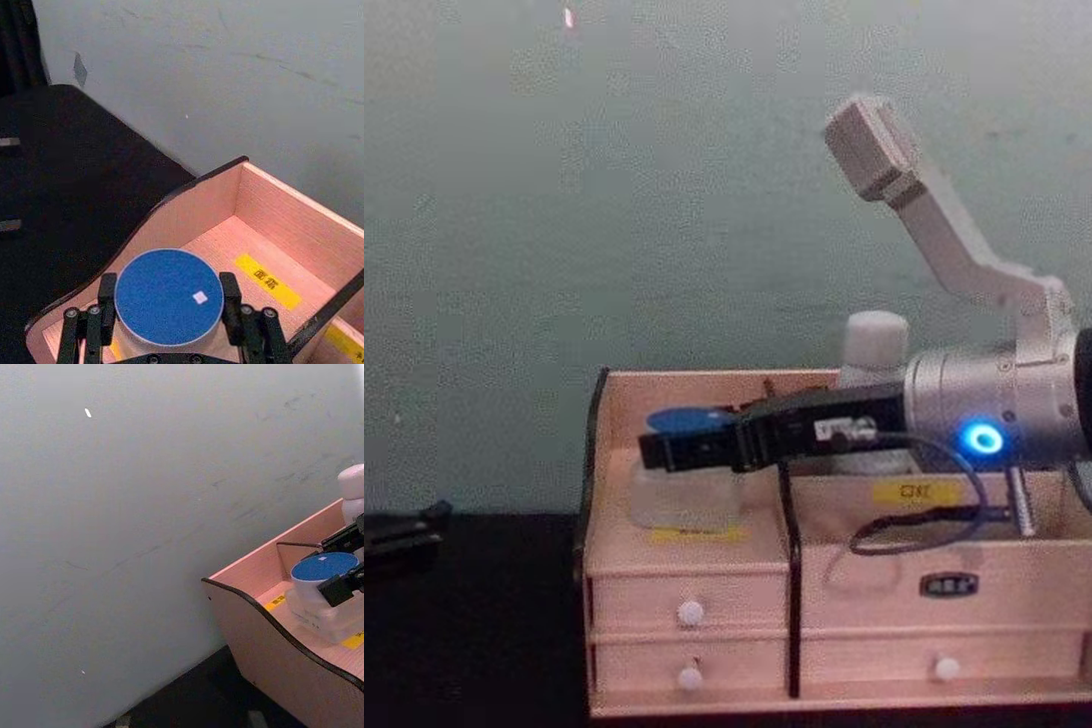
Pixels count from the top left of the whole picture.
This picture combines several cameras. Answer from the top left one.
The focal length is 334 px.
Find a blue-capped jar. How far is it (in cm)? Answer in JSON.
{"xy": [168, 296], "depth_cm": 14.1}
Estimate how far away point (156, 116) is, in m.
0.499
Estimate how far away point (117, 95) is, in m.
0.582
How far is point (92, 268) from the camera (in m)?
0.348
